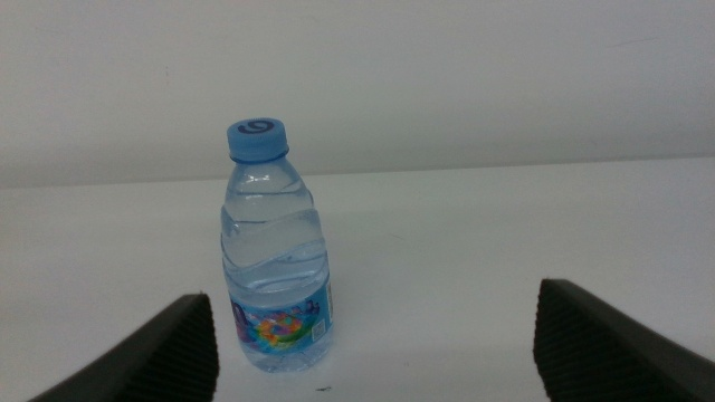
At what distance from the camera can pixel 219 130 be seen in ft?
2.04

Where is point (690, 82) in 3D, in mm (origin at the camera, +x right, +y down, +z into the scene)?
(405, -144, 601)

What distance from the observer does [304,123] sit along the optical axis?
0.62m

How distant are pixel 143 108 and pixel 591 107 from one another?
1.775 ft

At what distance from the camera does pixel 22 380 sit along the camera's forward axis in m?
0.33

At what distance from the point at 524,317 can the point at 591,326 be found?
291 mm

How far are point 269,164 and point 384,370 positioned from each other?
15.5cm

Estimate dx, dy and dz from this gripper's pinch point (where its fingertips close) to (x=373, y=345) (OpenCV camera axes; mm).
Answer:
(9, 66, 230)

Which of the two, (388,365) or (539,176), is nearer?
(388,365)

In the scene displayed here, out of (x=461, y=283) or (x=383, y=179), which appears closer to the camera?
(x=461, y=283)

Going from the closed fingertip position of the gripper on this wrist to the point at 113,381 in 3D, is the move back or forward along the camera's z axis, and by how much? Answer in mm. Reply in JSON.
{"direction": "back", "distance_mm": 33}

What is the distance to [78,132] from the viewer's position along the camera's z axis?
0.62 m

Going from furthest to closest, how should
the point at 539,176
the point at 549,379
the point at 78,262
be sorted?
1. the point at 539,176
2. the point at 78,262
3. the point at 549,379

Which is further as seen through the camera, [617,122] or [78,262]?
[617,122]

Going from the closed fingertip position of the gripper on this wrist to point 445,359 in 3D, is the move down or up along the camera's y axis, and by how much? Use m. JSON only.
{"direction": "down", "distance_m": 0.071}

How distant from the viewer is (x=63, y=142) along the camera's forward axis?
0.63 metres

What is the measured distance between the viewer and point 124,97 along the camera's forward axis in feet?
1.98

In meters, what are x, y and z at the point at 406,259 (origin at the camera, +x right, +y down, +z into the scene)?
(0.048, 0.048, 0.435)

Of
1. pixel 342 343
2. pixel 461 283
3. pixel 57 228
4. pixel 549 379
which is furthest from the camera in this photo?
pixel 57 228

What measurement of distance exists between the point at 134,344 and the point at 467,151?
58.2 cm

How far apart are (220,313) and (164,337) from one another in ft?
0.97

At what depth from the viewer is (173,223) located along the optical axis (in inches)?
20.03

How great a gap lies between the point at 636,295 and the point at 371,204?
0.25 m

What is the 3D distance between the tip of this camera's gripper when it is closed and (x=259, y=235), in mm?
177

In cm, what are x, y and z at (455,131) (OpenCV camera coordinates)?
(13.1, -9.0, 62.7)

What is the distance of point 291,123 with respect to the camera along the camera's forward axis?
0.62 metres

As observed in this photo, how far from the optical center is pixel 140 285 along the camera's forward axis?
0.42m
